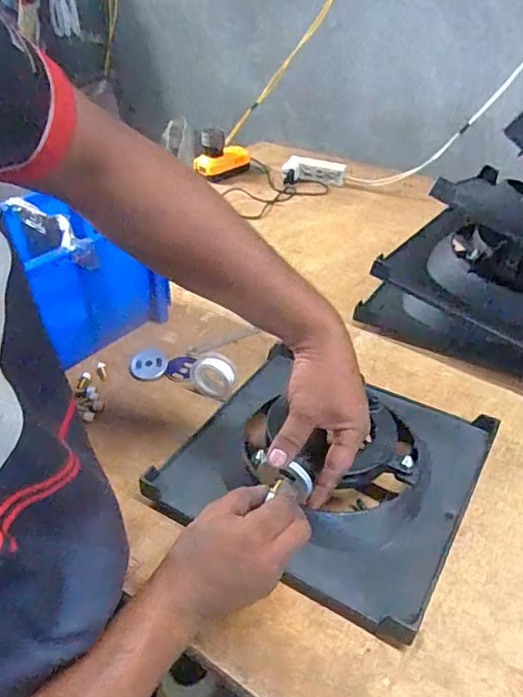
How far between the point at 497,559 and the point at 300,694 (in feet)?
0.787

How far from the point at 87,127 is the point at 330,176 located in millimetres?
986

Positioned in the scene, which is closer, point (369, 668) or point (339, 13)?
point (369, 668)

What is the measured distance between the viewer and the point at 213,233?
0.425 metres

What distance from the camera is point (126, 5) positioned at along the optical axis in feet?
5.176

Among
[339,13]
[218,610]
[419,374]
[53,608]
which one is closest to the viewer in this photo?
[53,608]

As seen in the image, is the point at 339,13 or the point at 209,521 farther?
the point at 339,13

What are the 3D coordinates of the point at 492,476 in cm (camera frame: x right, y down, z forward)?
(25.9, 14.7, 60.4)

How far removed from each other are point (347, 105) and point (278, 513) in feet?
4.259

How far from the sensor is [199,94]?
1677 mm

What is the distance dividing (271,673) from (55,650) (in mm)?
192

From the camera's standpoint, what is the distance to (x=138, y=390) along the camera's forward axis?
2.292 ft

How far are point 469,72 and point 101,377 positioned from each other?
3.592ft

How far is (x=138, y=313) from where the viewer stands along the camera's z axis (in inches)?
31.52

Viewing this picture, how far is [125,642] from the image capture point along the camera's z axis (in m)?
0.339

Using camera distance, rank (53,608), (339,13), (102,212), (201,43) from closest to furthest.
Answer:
1. (53,608)
2. (102,212)
3. (339,13)
4. (201,43)

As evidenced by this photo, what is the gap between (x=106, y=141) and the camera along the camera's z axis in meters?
0.389

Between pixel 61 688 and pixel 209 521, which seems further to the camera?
pixel 209 521

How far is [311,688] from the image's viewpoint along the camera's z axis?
0.408m

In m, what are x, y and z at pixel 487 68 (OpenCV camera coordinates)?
(0.485, -0.599, 1.251)

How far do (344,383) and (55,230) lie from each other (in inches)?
17.93

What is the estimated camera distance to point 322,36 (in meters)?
1.337

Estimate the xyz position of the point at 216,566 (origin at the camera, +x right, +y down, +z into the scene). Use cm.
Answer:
(-3.4, 16.1, 37.2)
